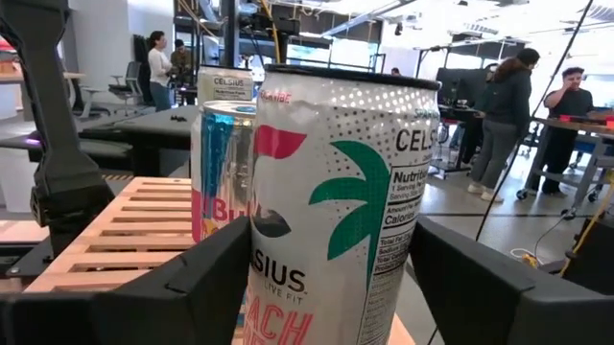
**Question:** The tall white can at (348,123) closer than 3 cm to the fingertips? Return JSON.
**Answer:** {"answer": false}

